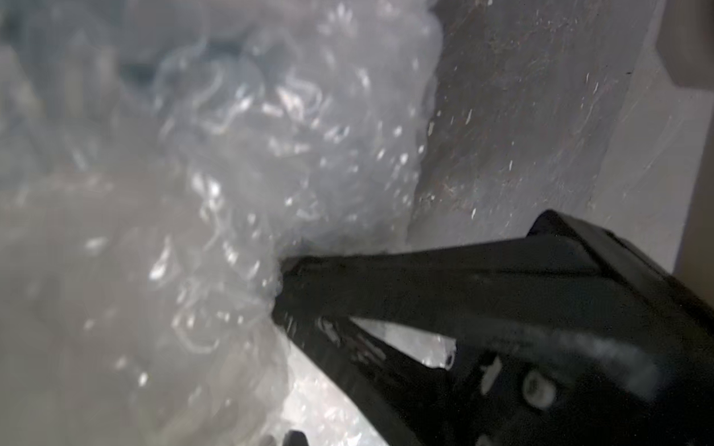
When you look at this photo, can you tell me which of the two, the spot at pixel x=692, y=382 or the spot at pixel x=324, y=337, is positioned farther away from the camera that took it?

The spot at pixel x=324, y=337.

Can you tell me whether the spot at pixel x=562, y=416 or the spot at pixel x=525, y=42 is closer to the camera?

The spot at pixel x=562, y=416.

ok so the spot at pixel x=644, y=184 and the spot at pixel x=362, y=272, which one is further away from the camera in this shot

The spot at pixel x=644, y=184.

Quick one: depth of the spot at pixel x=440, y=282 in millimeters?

Approx. 85 millimetres.

